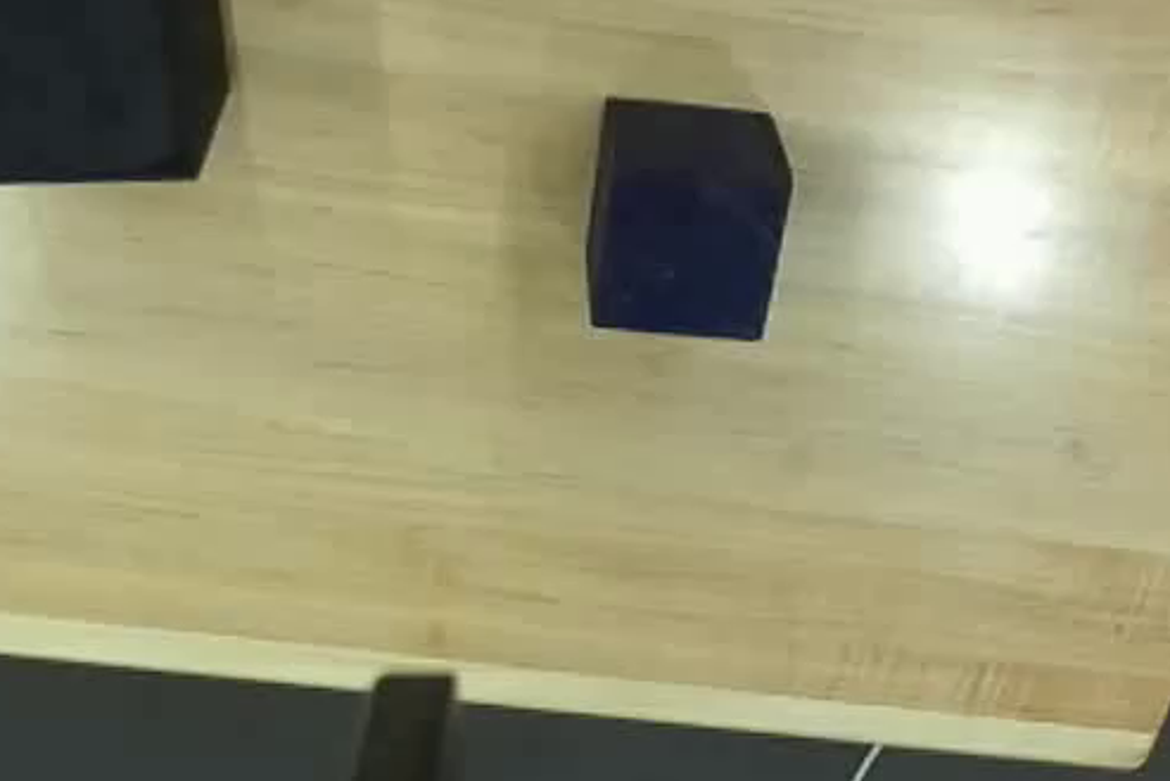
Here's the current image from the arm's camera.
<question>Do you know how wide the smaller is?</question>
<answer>Approx. 0.052 m.</answer>
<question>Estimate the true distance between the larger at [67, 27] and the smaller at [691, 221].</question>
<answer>Approx. 0.164 m.</answer>
